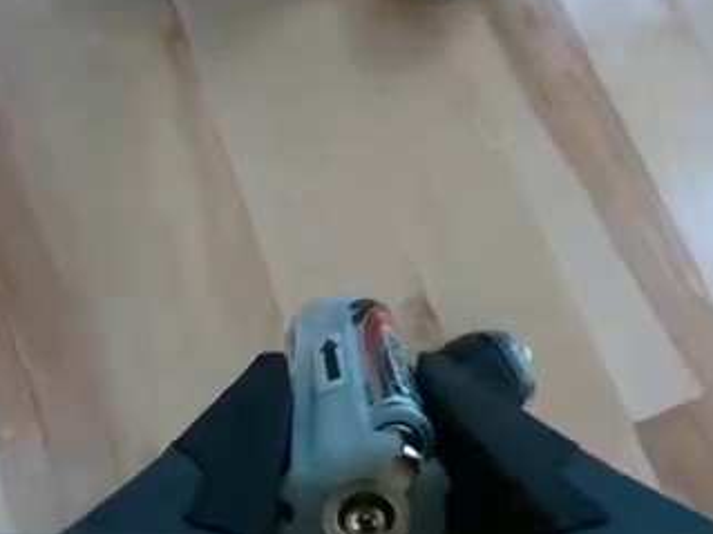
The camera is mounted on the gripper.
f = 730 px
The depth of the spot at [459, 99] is 0.26 meters.
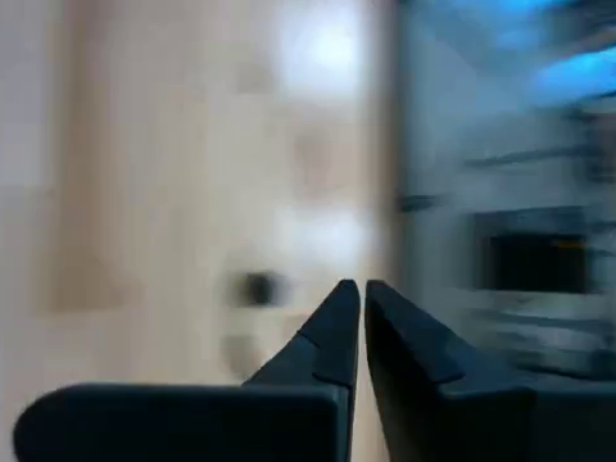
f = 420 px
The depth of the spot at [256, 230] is 0.36 meters.
